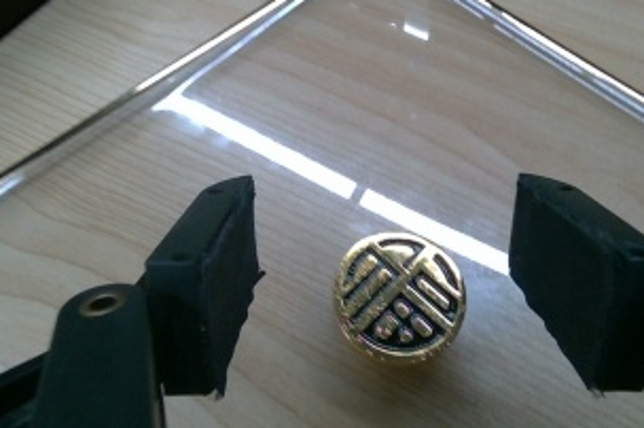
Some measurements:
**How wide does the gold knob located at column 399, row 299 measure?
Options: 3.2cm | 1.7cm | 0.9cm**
3.2cm

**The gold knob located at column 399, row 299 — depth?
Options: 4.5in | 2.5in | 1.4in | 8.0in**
4.5in

